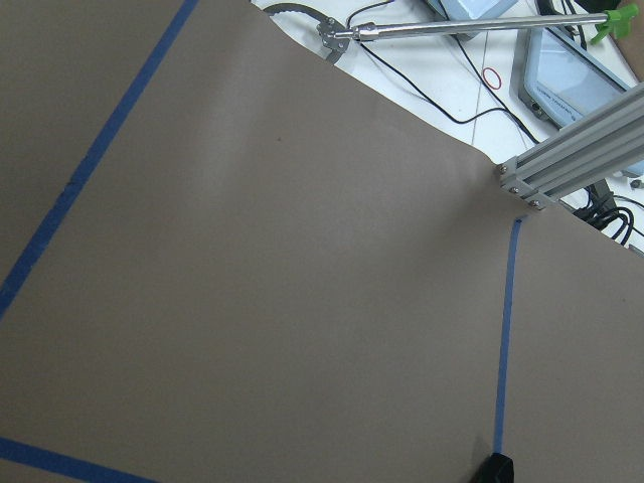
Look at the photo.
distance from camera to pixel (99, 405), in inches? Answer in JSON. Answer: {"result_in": 11}
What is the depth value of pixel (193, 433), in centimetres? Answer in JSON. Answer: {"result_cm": 31}
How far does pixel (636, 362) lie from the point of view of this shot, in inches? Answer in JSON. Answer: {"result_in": 21}
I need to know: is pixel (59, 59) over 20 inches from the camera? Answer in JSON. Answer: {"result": false}
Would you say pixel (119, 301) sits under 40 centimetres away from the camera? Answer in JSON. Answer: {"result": true}
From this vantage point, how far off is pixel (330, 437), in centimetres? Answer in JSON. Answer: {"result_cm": 34}
